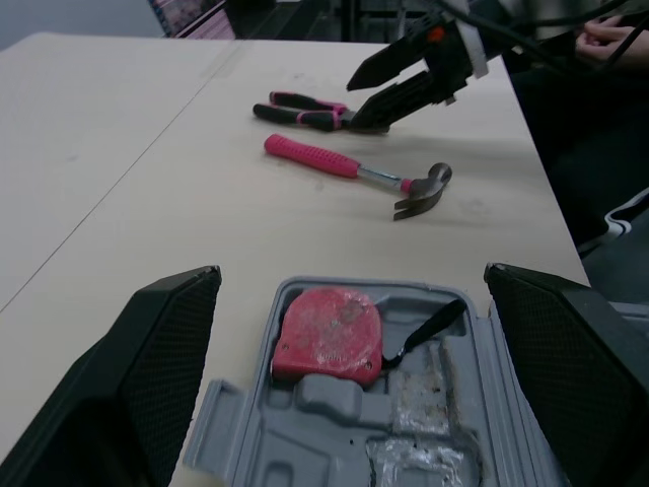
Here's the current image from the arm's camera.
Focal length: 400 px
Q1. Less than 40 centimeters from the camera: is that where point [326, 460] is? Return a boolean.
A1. True

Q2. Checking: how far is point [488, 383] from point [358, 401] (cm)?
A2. Somewhere around 6.7 centimeters.

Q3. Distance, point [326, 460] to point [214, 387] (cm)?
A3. My estimate is 6.4 centimeters.

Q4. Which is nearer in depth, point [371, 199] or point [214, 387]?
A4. Point [214, 387] is nearer the lens.

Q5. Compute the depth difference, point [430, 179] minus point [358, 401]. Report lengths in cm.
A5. 13.5 centimeters.

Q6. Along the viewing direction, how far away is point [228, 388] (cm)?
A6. The depth is 19.5 centimeters.

